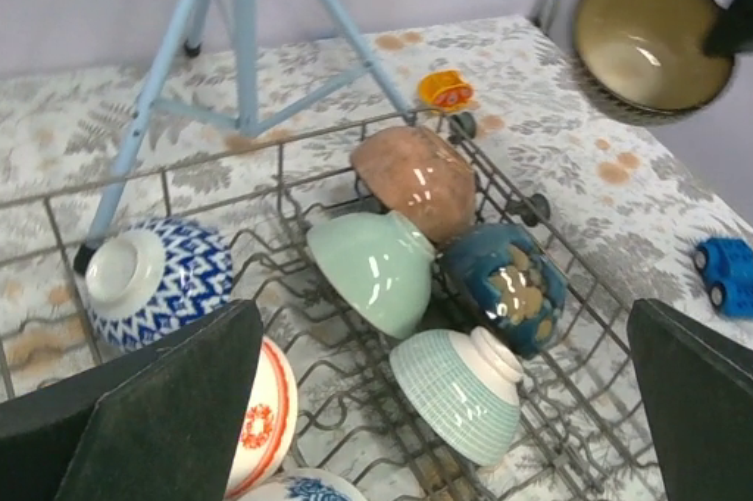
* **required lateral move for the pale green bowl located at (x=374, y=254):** left
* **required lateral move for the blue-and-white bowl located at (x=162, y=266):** left
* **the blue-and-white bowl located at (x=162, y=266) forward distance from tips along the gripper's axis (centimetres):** 17.8
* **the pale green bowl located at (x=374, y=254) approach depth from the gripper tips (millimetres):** 210
